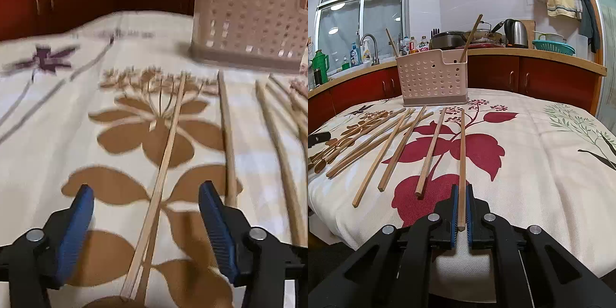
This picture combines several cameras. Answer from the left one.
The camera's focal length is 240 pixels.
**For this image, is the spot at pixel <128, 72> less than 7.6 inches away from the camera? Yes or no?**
No.

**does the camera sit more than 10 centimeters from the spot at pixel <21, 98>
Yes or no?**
Yes.

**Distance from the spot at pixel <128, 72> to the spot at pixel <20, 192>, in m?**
0.196 meters.

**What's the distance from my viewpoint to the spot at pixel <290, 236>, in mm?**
138 millimeters.

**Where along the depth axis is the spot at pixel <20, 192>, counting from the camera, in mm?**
153 millimeters.

